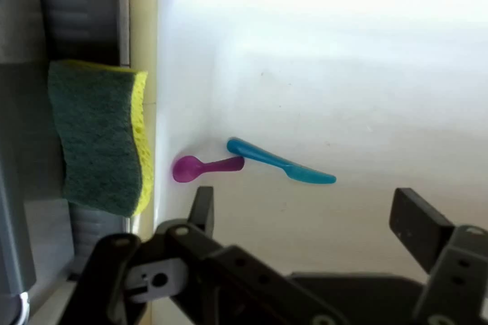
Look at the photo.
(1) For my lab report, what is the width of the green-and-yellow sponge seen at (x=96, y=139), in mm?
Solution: Approx. 67 millimeters
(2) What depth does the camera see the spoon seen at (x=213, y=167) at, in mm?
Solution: Approx. 444 millimeters
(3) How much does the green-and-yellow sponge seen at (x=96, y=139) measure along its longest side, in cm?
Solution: Approx. 11.4 centimeters
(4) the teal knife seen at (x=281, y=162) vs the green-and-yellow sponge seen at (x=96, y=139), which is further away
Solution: The teal knife
